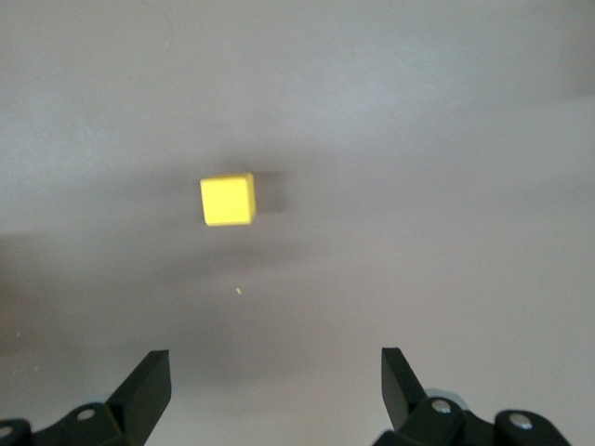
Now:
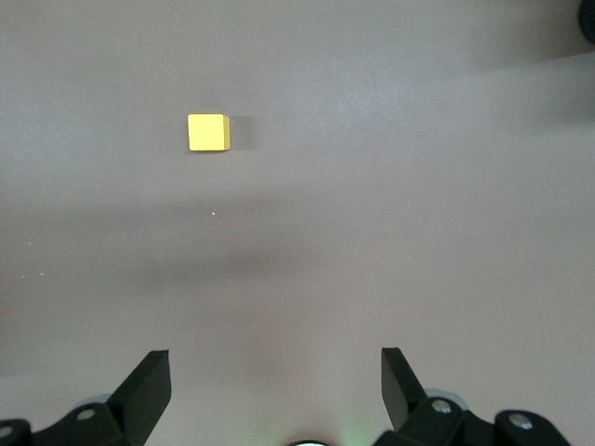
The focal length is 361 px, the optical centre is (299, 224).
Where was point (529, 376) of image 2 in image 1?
out of view
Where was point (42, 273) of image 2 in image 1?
[37, 364]
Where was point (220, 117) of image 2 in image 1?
[242, 182]
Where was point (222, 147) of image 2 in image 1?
[246, 218]
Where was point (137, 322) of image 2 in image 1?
hidden
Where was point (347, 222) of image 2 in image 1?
[404, 292]
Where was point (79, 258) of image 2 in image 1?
[80, 345]
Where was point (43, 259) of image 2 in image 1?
[37, 348]
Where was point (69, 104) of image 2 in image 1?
[52, 167]
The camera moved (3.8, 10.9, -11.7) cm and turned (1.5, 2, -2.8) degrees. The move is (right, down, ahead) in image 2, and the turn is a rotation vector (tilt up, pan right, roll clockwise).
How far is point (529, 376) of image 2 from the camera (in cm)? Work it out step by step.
In image 1: out of view, so can't triangulate
Estimated depth ~ 63.8 cm
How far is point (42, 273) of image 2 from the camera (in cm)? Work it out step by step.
In image 1: (37, 364)
Lens distortion: small
Without the rotation = (37, 364) rotated by (-1.5, -2, 2.8) degrees = (7, 365)
Parallax in y = 365 - 273 = 92 px
Pixels from centre = 365 - 224 = 141 px
Depth = (focal length * move down - pixels from centre * move ahead) / parallax = (361 * 10.9 - 141 * (-11.7)) / 92 = (3934.9 - (-1649.7)) / 92 = 5584.6 / 92 = 60.7 cm
